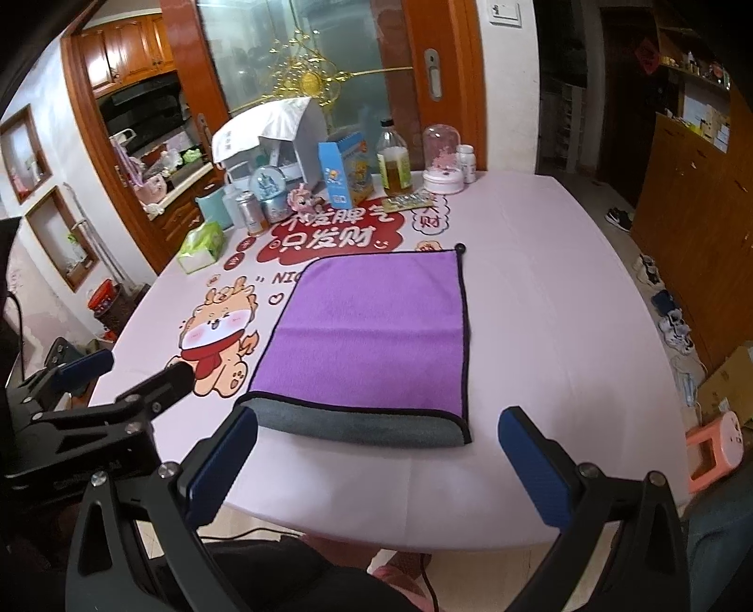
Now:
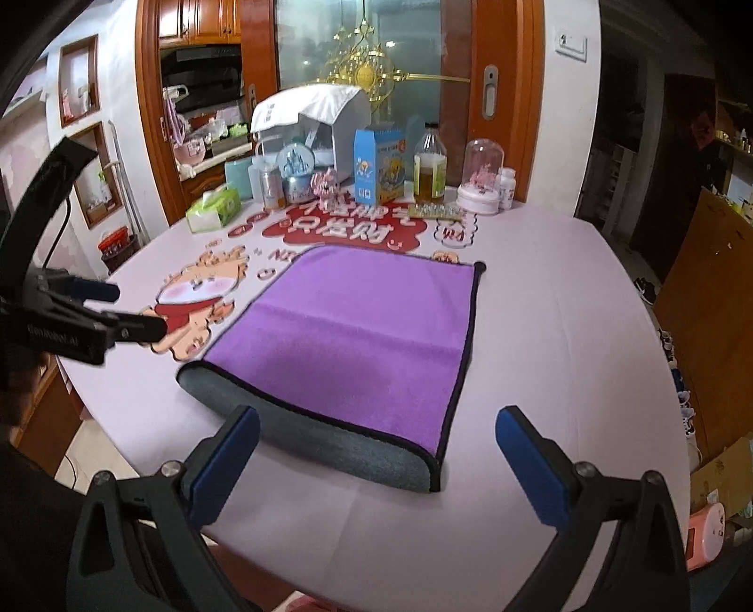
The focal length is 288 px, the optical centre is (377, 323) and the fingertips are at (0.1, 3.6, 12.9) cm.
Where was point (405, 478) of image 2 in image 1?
[443, 439]
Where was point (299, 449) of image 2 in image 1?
[359, 439]
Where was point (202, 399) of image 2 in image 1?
[264, 424]
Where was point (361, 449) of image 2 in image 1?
[405, 426]
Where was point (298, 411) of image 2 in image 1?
[349, 410]
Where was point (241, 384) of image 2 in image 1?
[293, 401]
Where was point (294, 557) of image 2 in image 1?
[377, 523]
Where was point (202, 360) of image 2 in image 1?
[250, 391]
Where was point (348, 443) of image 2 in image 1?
[395, 424]
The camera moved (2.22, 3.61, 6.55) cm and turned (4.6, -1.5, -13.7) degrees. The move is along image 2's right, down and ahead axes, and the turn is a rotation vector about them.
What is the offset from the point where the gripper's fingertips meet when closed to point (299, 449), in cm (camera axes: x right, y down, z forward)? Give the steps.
In image 1: (359, 439)
Lens distortion: too large to triangulate
Estimated depth: about 23.1 cm
Right of the camera: about -6.9 cm
Down from the camera: about 11.2 cm
From the fingertips = (right, down, depth) - fingertips = (-6.9, 11.2, 23.1) - (0.1, 3.6, 12.9) = (-7.0, 7.6, 10.2) cm
Would closing now pinch that exact spot? no
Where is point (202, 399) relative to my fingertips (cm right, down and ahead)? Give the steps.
In image 1: (264, 424)
Lens distortion: too large to triangulate
Estimated depth: about 26.2 cm
Right of the camera: about -19.0 cm
Down from the camera: about 8.3 cm
From the fingertips = (right, down, depth) - fingertips = (-19.0, 8.3, 26.2) - (0.1, 3.6, 12.9) = (-19.1, 4.7, 13.3) cm
Would closing now pinch that exact spot? no
